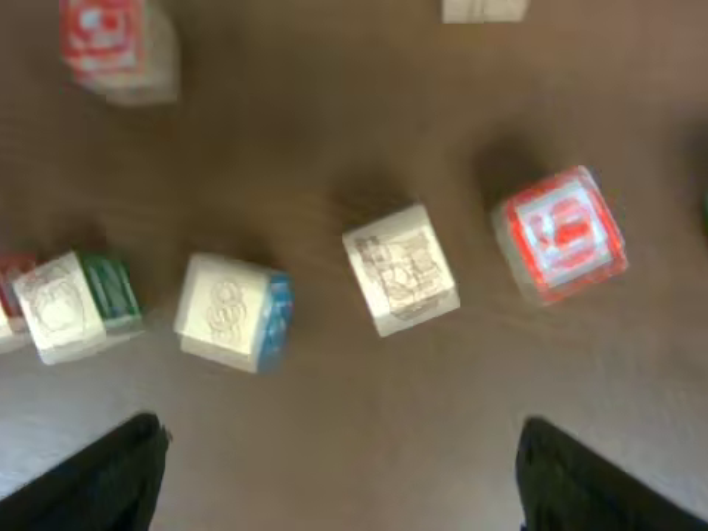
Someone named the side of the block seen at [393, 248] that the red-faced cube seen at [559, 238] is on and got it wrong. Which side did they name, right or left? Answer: Left
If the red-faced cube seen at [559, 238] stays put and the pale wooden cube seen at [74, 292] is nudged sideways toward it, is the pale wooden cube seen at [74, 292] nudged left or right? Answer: Right
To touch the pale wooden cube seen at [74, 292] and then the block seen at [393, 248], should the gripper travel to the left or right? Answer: Right
